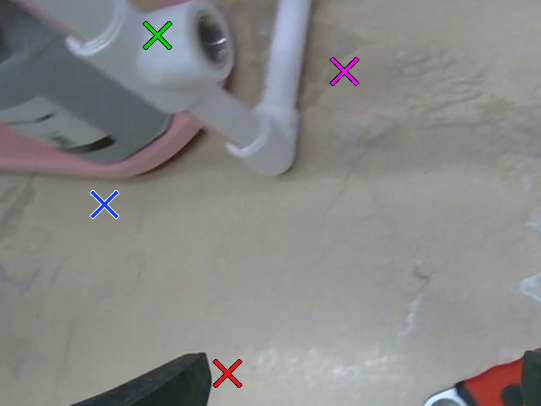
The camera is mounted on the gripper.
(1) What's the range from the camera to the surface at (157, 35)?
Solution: 25.9 centimeters
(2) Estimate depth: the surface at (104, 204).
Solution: 48.4 centimeters
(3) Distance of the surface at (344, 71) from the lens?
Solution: 40.5 centimeters
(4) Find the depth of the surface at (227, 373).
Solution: 37.2 centimeters
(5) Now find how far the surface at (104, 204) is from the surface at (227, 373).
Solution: 19.3 centimeters
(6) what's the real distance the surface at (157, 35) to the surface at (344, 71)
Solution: 18.2 centimeters
